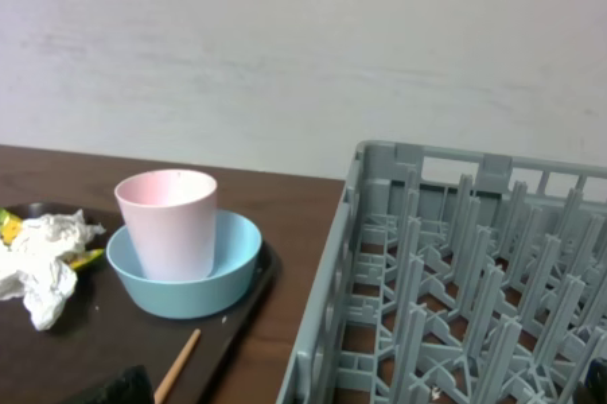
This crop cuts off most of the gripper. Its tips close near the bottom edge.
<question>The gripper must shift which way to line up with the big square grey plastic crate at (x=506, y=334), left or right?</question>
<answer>Hmm, right.</answer>
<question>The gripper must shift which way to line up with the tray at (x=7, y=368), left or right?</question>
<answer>Hmm, left.</answer>
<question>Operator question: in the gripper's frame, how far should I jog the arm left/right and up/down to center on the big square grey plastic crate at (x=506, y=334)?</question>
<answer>It's 3.2in right and 3.0in down.</answer>
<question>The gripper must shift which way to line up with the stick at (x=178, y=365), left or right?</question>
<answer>Hmm, left.</answer>
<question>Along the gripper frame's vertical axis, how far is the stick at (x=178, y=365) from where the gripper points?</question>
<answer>It's 5.0in down.</answer>
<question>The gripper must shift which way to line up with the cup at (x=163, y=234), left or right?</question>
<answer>Hmm, left.</answer>
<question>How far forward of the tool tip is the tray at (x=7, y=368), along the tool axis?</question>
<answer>That'd be 5.9in.</answer>
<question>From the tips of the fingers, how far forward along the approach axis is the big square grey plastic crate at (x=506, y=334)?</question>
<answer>I'd say 5.0in.</answer>
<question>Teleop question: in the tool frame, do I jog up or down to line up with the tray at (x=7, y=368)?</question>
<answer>It's down in the gripper's frame.</answer>
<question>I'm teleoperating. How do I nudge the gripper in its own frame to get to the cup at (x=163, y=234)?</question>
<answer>The gripper should go 5.7in left, 2.3in down and 8.7in forward.</answer>
